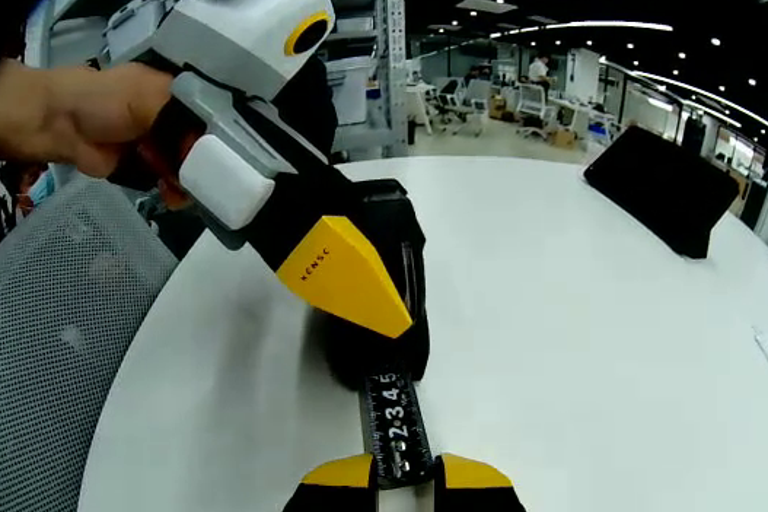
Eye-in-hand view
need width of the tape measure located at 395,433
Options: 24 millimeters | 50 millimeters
24 millimeters
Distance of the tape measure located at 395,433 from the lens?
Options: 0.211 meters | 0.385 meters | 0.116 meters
0.116 meters
